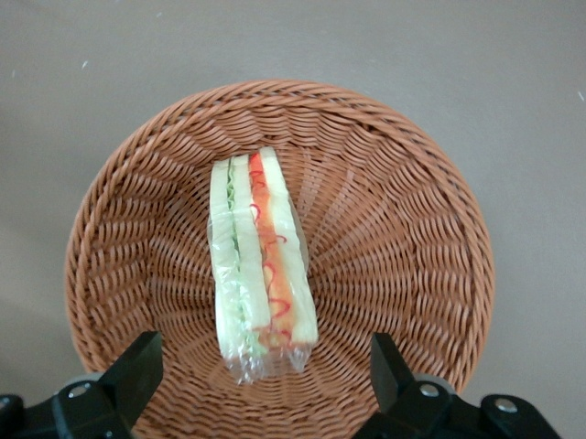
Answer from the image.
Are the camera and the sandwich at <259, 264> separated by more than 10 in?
no
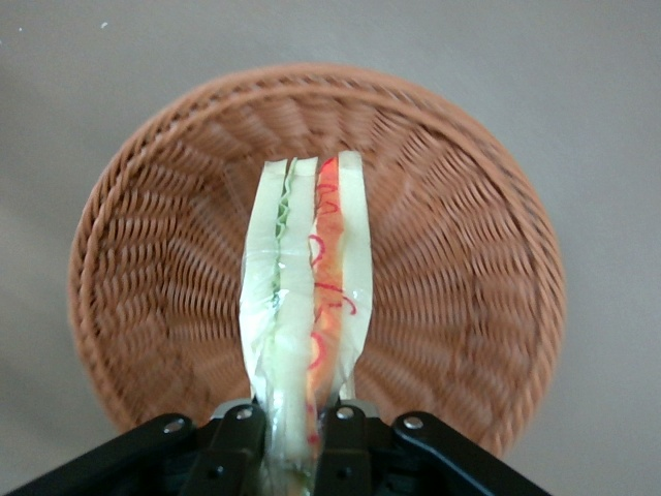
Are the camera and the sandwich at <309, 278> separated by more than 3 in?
yes
